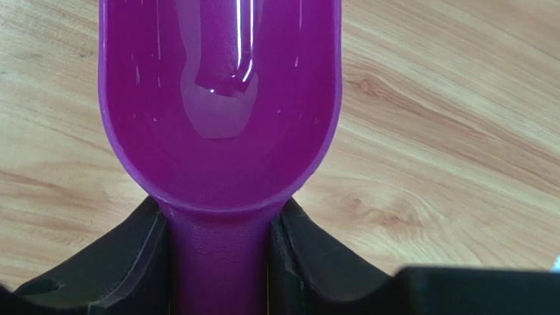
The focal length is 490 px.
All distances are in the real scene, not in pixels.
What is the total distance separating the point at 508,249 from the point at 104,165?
0.690 ft

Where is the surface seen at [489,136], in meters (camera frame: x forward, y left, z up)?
(0.243, -0.097, 0.010)

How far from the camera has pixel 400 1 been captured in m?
0.207

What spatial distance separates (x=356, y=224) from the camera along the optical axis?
247mm

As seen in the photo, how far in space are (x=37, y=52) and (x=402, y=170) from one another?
17.0cm

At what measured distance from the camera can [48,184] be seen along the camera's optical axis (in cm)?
20.3

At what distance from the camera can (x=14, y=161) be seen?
19.6 centimetres

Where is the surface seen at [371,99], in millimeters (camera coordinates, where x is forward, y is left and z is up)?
(222, -40, 26)

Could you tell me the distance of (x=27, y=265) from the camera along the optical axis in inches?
8.52

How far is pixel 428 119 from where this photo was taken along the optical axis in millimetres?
232

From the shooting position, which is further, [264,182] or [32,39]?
[32,39]

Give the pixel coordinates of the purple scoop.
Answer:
(219,38)

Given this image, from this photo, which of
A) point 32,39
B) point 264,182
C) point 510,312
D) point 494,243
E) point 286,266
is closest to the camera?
point 510,312

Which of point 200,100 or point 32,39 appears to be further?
point 32,39

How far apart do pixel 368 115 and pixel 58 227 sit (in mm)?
149

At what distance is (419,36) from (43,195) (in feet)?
0.579

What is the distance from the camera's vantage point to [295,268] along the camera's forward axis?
0.282 ft

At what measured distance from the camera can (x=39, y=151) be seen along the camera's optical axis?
197 millimetres
